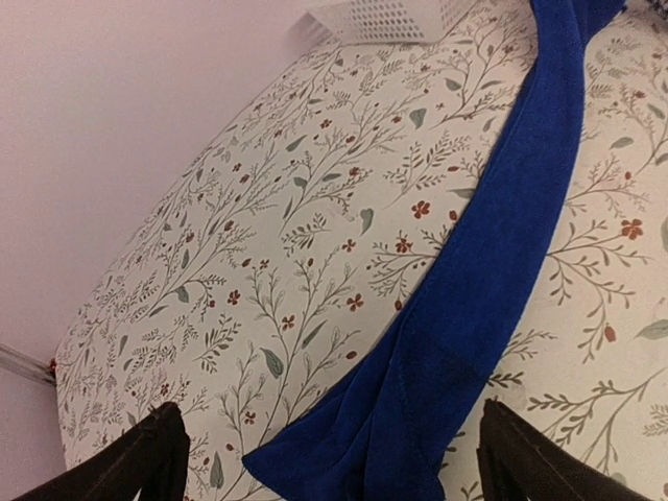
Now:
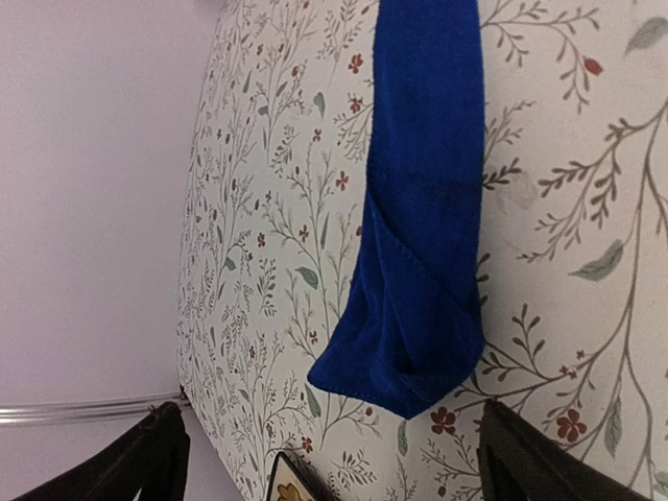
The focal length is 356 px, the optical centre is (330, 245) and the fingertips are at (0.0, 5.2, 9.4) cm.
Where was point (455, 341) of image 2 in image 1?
[414, 491]
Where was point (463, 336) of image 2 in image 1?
[424, 491]
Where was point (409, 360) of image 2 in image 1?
[362, 491]
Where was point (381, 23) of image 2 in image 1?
[475, 203]
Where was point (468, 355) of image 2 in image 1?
out of view
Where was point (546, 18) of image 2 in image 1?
[596, 278]
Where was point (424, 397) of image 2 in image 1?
out of view
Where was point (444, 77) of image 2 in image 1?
[501, 281]
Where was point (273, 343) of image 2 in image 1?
[197, 397]
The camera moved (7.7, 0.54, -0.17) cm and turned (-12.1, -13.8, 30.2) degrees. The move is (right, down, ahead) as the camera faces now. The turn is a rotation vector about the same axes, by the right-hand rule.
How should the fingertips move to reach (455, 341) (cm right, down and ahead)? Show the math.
Match in image 1: (414, 491)
Lens distortion: too large to triangulate
Depth: about 16.0 cm
Right of the camera: about 6.0 cm
Down from the camera: about 4.6 cm
From the fingertips = (right, down, depth) - fingertips = (6.0, 4.6, 16.0) - (0.0, 5.2, 9.4) = (6.0, -0.6, 6.6) cm
Is that point where the fingertips would close? no
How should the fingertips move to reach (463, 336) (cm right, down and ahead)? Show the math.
Match in image 1: (424, 491)
Lens distortion: too large to triangulate
Depth: about 15.5 cm
Right of the camera: about 6.2 cm
Down from the camera: about 4.3 cm
From the fingertips = (right, down, depth) - fingertips = (6.2, 4.3, 15.5) - (0.0, 5.2, 9.4) = (6.2, -0.9, 6.1) cm
Is that point where the fingertips would close? no
